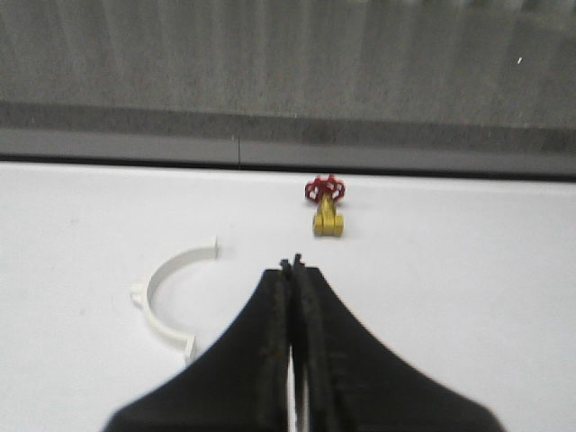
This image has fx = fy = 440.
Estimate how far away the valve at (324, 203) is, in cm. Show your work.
True size ≈ 7.0 cm
Opposite edges: (323, 235), (325, 178)
Apparent size = √((325 − 323)² + (235 − 178)²) = 57 px
Distance from the camera = focal length × true size / apparent size = 440 × 7.0 / 57 = 54.0 cm
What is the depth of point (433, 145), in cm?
59.5
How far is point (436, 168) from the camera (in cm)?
62.8
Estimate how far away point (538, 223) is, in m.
0.56
